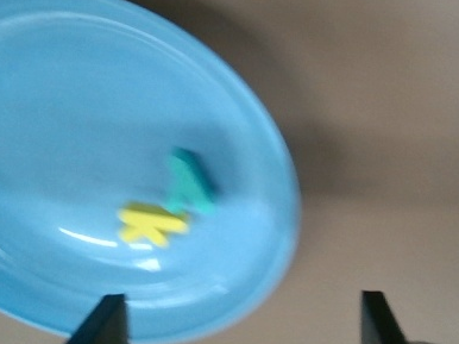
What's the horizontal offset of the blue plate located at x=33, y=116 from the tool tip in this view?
Left by 4.0 in.

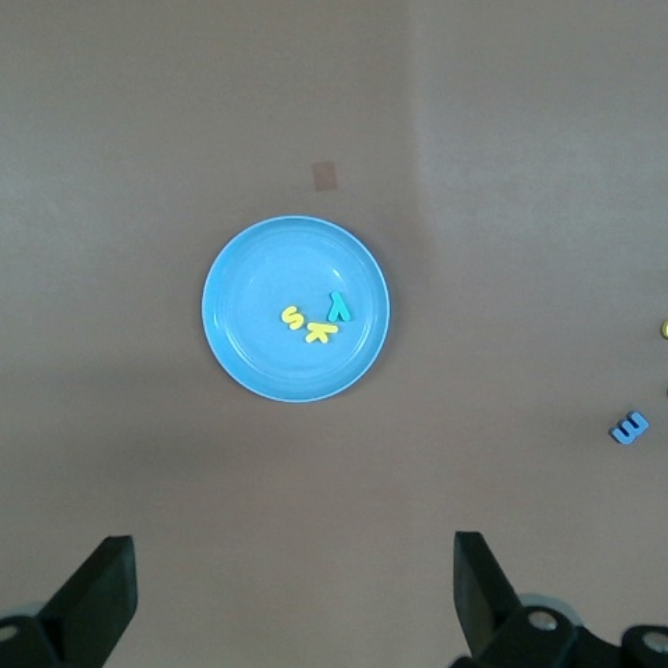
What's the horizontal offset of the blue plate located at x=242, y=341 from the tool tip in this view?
Left by 3.4 in.

